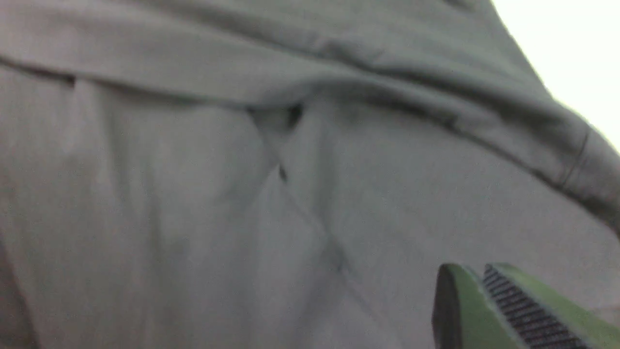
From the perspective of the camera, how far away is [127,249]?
274 millimetres

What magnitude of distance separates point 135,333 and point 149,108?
5.61 inches

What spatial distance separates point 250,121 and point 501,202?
0.201m

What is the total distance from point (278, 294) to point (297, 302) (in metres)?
0.014

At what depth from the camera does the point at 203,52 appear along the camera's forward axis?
1.007ft

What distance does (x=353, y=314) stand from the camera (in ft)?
0.988

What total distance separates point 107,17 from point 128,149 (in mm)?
92

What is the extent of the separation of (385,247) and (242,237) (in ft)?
0.331

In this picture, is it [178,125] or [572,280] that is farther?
[572,280]

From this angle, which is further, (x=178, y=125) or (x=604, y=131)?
(x=604, y=131)

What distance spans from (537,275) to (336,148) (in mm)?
183

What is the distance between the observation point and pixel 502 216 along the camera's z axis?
13.38 inches

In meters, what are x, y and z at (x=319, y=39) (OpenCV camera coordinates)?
(0.001, -0.107, 0.329)

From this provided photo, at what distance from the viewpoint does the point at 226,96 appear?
305 millimetres

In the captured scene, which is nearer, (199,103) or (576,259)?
(199,103)

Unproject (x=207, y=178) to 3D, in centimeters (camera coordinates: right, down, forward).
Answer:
(-7.5, -0.3, 29.3)

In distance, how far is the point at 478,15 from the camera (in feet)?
1.207

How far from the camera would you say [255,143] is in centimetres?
30.4

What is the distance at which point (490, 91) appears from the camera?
1.171 ft

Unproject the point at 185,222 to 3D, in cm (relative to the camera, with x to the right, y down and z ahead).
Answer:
(-8.6, 2.6, 28.5)

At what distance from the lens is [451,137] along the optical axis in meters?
0.341
